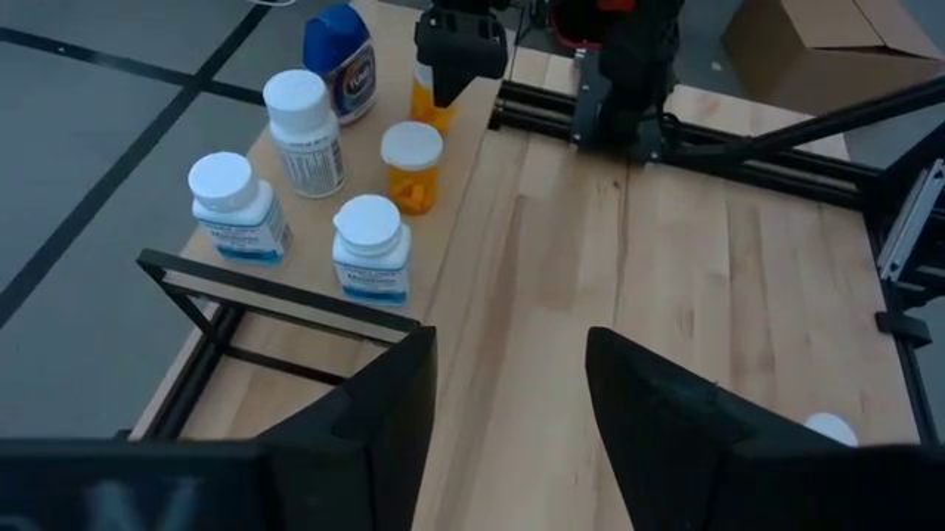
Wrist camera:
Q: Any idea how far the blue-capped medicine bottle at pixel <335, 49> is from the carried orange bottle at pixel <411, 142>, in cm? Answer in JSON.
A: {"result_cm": 10.7}
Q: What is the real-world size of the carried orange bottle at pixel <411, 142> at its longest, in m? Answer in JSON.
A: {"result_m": 0.075}
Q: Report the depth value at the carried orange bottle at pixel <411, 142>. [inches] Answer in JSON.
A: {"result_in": 14.1}
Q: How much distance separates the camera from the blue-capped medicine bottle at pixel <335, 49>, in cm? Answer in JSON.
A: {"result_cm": 38.2}
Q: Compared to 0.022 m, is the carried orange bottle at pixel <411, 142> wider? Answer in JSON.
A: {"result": true}
